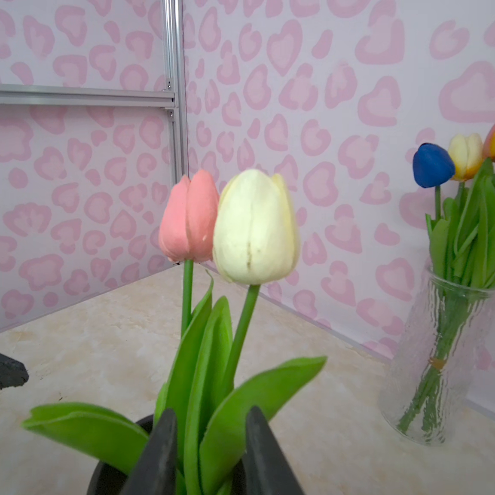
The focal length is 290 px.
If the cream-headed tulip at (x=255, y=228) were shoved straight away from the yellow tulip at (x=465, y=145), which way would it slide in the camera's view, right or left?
Left.
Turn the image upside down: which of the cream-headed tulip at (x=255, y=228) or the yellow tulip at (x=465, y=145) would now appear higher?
The cream-headed tulip.
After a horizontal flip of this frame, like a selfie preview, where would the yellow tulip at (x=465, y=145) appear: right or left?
Left.
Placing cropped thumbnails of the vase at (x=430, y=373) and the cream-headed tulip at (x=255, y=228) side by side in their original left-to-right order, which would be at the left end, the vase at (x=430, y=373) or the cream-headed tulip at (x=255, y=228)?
The cream-headed tulip.
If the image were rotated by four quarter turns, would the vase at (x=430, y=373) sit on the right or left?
Right.
